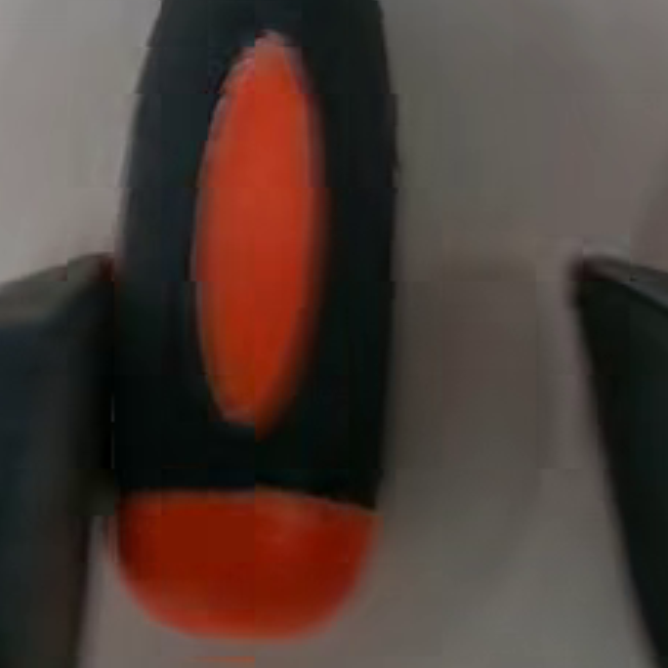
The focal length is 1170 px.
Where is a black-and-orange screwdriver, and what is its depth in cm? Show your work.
Position in the image: (256, 121)
Edges: (140, 80), (386, 86)
Size in pixels = √((386 - 140)² + (86 - 80)²) = 246 px
True size ≈ 2.1 cm
Depth = focal length × true size / size in pixels = 1170 × 2.1 / 246 = 10.0 cm
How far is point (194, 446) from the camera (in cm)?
8.8
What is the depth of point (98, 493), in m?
0.092
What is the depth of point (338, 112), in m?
0.095
